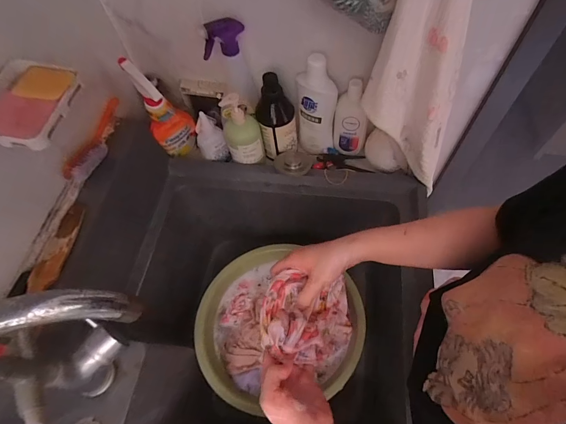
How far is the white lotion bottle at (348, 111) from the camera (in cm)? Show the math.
Opposite edges: (354, 77), (349, 155)
True size across the line of sight ≈ 17.3 cm
Size in pixels = √((354 − 349)² + (155 − 77)²) = 78 px
Focal length ≈ 320 px
Distance = focal length × true size ÷ size in pixels = 320 × 17.3 ÷ 78 = 71.0 cm
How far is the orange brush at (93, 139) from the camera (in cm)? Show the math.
Opposite edges: (119, 101), (65, 179)
True size across the line of sight ≈ 16.6 cm
Size in pixels = √((119 − 65)² + (179 − 101)²) = 95 px
Distance = focal length × true size ÷ size in pixels = 320 × 16.6 ÷ 95 = 55.9 cm
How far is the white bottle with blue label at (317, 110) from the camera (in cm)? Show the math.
Opposite edges: (316, 52), (319, 154)
True size across the line of sight ≈ 22.4 cm
Size in pixels = √((319 − 316)² + (154 − 52)²) = 102 px
Distance = focal length × true size ÷ size in pixels = 320 × 22.4 ÷ 102 = 70.3 cm
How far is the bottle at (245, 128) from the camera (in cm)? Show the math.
Opposite edges: (231, 93), (249, 164)
True size across the line of sight ≈ 15.5 cm
Size in pixels = √((249 − 231)² + (164 − 93)²) = 73 px
Distance = focal length × true size ÷ size in pixels = 320 × 15.5 ÷ 73 = 67.9 cm
